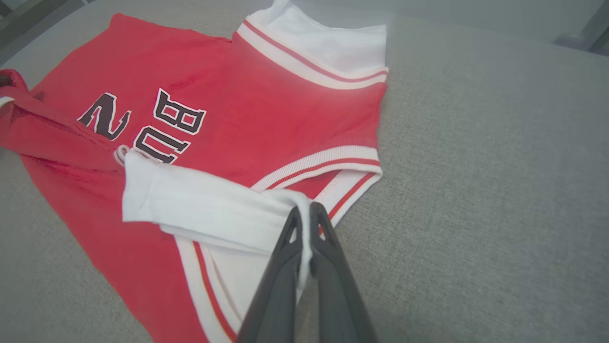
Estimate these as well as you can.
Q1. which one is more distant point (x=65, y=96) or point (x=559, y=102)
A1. Point (x=65, y=96) is the more distant one.

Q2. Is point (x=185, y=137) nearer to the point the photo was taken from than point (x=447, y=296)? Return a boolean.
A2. false

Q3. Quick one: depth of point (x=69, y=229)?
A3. 17.7 cm, roughly.

